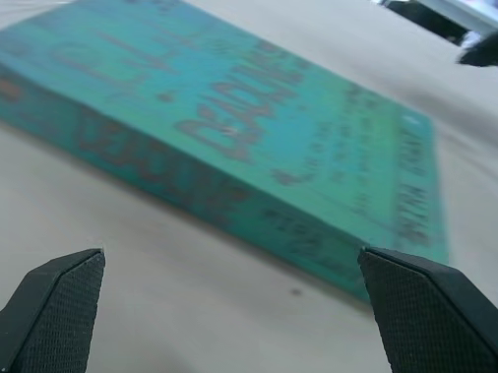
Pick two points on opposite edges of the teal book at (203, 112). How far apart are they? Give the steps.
Physical span ~ 22.1 cm
Edge pixels: (21, 21), (444, 232)
Apparent span = sqrt((444 - 21)**2 + (232 - 21)**2) = 473 px
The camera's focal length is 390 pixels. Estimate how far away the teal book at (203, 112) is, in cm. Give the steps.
Distance from the camera = focal length * physical span / apparent span = 390 * 22.1 / 473 = 18.2 cm
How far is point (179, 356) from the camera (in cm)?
12.4
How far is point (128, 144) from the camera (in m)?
0.160
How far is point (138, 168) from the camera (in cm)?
16.6
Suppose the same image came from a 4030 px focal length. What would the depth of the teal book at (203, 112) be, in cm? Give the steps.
Distance from the camera = focal length * physical span / apparent span = 4030 * 22.1 / 473 = 188.3 cm
